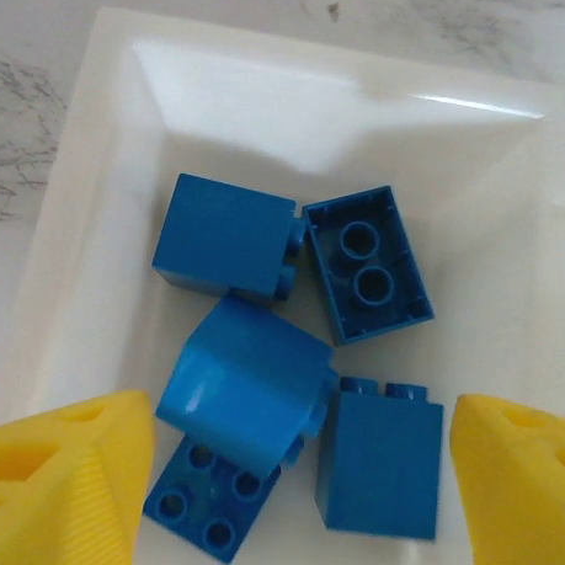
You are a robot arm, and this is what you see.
Q1. Seen from the camera, in which direction would pushing the blue lego seen at 366,266 sideways first bring it nearer to the blue brick seen at 207,500: left or right?
1: right
2: left
A1. 2: left

Q2. If a zoomed-in crop is centered on the blue brick seen at 207,500 and I want it on the blue lego seen at 366,266 instead, which way do I slide the crop, left or right?
1: right
2: left
A2. 1: right

